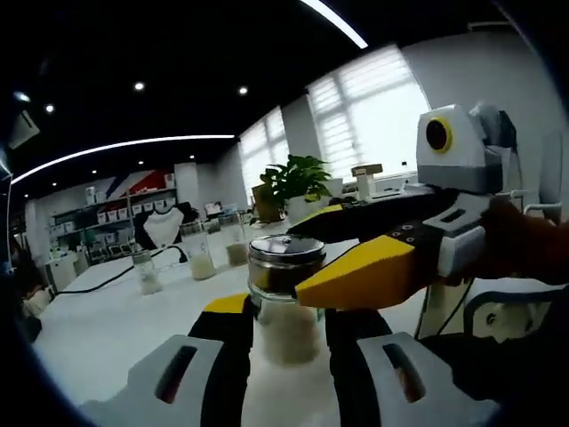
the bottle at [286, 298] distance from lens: 8.5 cm.
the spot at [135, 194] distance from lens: 353.7 cm.
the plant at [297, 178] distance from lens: 94.6 cm.
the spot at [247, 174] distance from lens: 420.7 cm.
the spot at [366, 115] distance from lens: 206.6 cm.
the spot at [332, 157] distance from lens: 258.0 cm.
